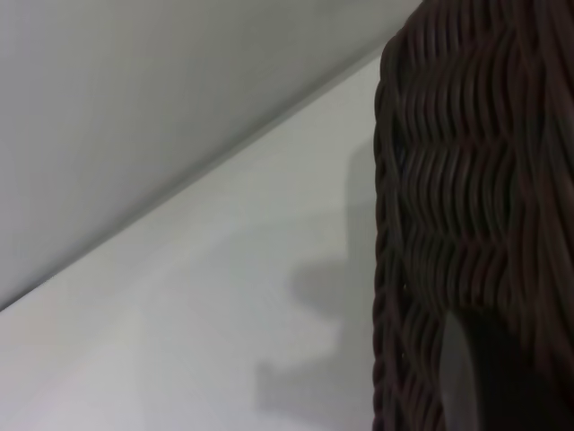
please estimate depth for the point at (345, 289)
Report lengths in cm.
~33.2 cm
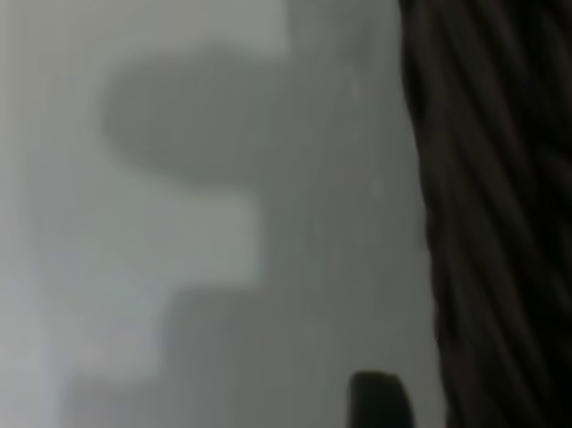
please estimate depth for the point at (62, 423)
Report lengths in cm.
~21.9 cm
